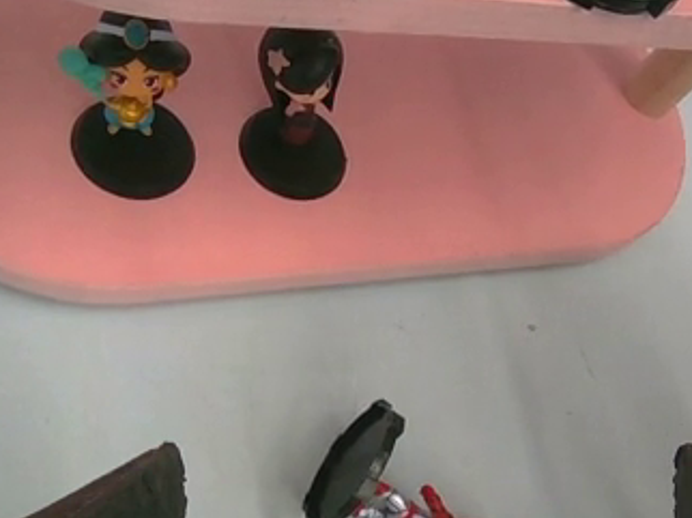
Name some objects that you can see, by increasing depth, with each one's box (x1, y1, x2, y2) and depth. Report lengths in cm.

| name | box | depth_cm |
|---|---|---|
| dark-haired figurine | [60, 13, 196, 200] | 33.1 |
| dark-haired figurine | [239, 28, 346, 200] | 36.0 |

